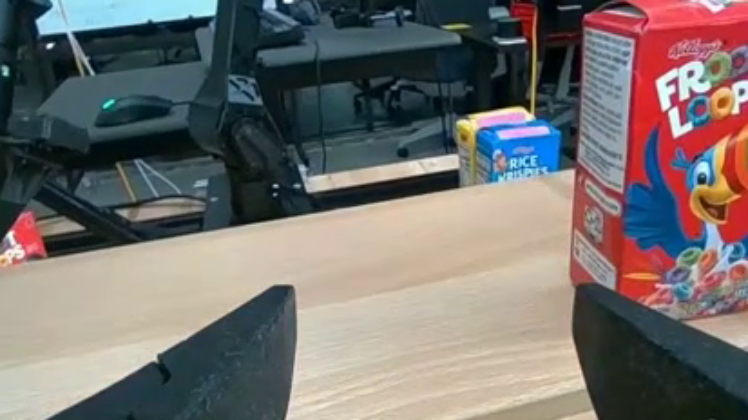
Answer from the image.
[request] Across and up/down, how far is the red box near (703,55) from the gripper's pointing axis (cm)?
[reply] right 9.5, up 3.5
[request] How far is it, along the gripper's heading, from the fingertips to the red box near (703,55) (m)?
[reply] 0.106
